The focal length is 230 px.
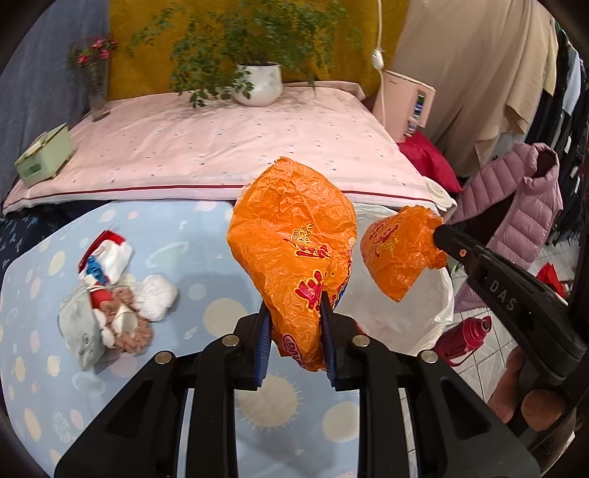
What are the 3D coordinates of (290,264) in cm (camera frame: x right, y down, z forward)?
(-0.2, 1.3, 10.9)

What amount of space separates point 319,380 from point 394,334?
0.232 metres

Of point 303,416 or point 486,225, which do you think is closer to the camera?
point 303,416

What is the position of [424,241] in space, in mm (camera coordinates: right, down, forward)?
(105, 3, 163)

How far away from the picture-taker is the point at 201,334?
22.7 cm

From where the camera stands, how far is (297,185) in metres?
0.140

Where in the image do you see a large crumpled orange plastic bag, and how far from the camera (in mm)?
[295,250], 120 mm

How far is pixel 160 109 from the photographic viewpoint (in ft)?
1.963

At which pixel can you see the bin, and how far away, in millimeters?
(405, 316), 365 millimeters

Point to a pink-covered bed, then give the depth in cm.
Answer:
(221, 147), 42.3 cm

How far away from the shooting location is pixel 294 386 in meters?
0.202

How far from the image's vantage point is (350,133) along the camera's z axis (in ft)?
1.769

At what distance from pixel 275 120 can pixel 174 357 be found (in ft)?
1.952

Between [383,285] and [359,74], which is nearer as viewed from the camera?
[383,285]

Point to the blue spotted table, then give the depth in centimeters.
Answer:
(191, 257), 29.2 centimeters

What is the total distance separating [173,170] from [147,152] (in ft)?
0.454

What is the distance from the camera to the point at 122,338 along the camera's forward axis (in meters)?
0.173

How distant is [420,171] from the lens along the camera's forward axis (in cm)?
69.2

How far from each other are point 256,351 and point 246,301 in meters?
0.195

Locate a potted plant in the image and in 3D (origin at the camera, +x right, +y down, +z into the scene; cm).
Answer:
(258,84), at (-10.7, -44.4, 53.8)

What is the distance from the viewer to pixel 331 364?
7.2 centimetres

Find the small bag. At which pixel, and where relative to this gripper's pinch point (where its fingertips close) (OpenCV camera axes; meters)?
[398, 257], offset (0.085, -0.019, 0.043)

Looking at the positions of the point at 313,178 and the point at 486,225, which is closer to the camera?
the point at 313,178
